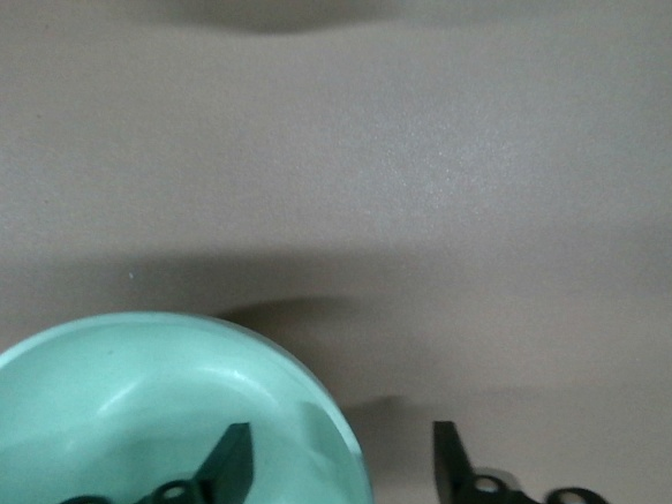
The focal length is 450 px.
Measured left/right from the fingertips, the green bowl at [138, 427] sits 7.7 cm left.
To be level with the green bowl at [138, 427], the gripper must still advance 0.5 cm.
